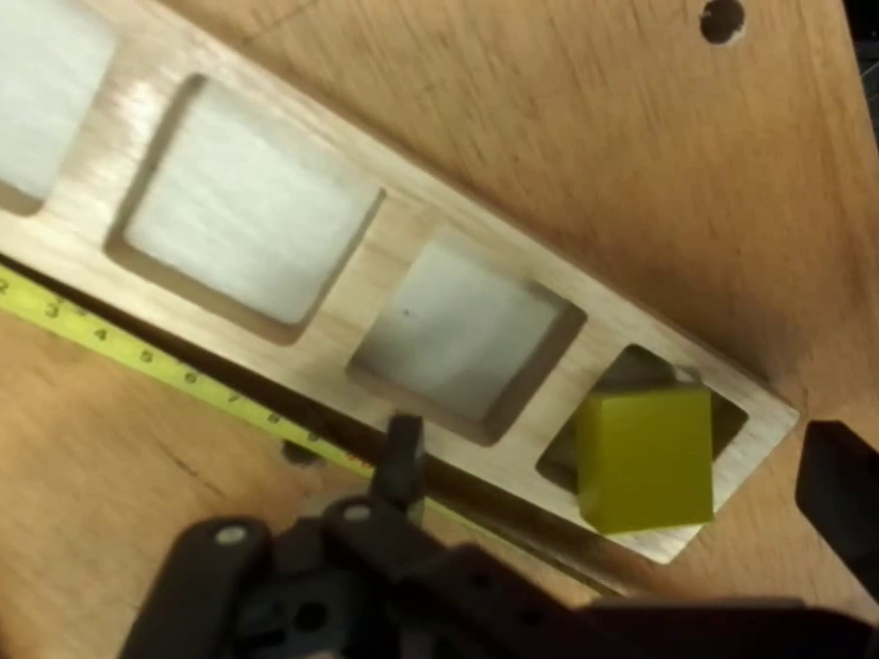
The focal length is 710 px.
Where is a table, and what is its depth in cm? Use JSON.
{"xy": [614, 143], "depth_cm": 15.1}
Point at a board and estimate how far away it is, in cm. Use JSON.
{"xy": [379, 265], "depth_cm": 14.0}
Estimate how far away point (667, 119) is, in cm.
15.1
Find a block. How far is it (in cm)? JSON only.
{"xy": [645, 472], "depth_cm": 15.8}
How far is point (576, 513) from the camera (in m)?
0.173
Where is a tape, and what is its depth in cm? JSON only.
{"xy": [191, 376], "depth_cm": 15.4}
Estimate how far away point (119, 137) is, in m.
0.123
